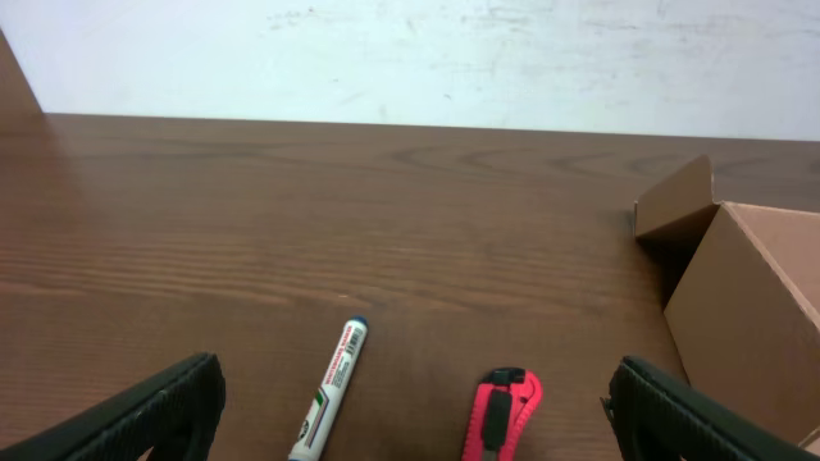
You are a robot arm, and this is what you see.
How far does the TCP still need to travel forward to reach the level of the red utility knife?
(1) 17.9cm
(2) 10.4cm
(3) 6.1cm
=> (2)
distance from fingertips to the white marker?
(1) 7.2cm
(2) 15.5cm
(3) 72.1cm
(4) 33.4cm
=> (2)
The gripper should point straight at the red utility knife. How far must it move in each in-plane direction?
(1) 5.6cm to the right, 12.1cm up
(2) 5.6cm to the right, 12.1cm down
(3) 5.6cm to the left, 12.1cm up
(4) 5.6cm to the left, 12.1cm down
=> (2)
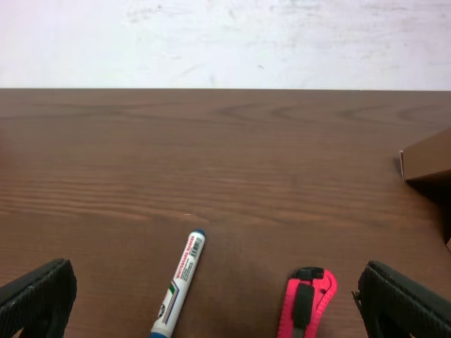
How far does the TCP still need to travel forward to reach the level of the white marker?
(1) 8.4cm
(2) 4.9cm
=> (1)
distance from fingertips to the red utility knife?
(1) 29.2cm
(2) 18.1cm
=> (2)
The gripper should point straight at the white marker. How far must it move in each in-plane direction?
(1) 3.1cm to the right, 12.2cm down
(2) 3.1cm to the left, 12.2cm up
(3) 3.1cm to the right, 12.2cm up
(4) 3.1cm to the left, 12.2cm down
=> (4)
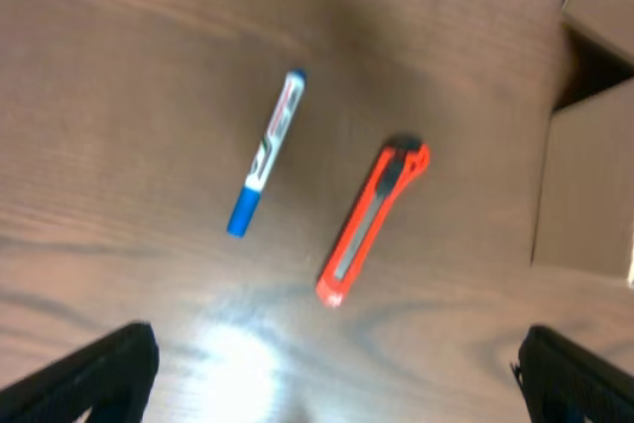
How far does the TCP still need to travel forward to reach the level of the blue-capped marker?
(1) 2.2cm
(2) 22.2cm
(3) 4.8cm
(4) 10.3cm
=> (2)
distance from fingertips to the red utility knife at (x=401, y=164)?
(1) 14.9cm
(2) 23.5cm
=> (2)
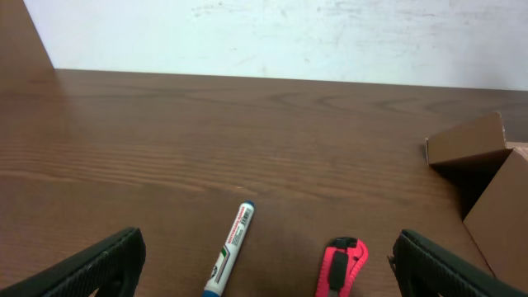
How far does the TCP still need to travel forward to reach the level of the white marker?
(1) 11.8cm
(2) 24.6cm
(3) 8.2cm
(4) 17.1cm
=> (3)
distance from fingertips to the red utility knife?
(1) 5.9cm
(2) 10.1cm
(3) 29.3cm
(4) 17.2cm
=> (4)
